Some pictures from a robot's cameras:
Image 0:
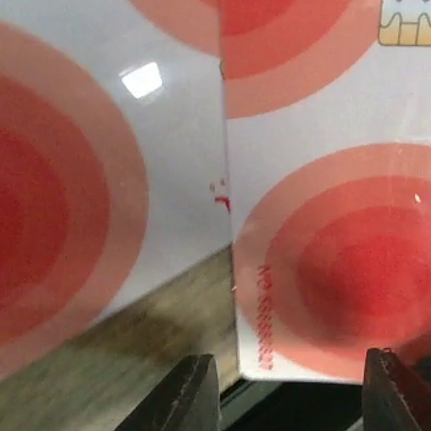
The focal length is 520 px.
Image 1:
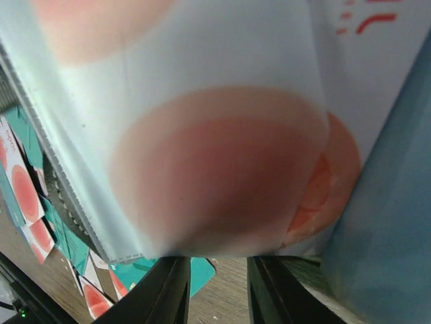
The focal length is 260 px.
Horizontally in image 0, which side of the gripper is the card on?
right
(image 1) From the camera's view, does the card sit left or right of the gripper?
left
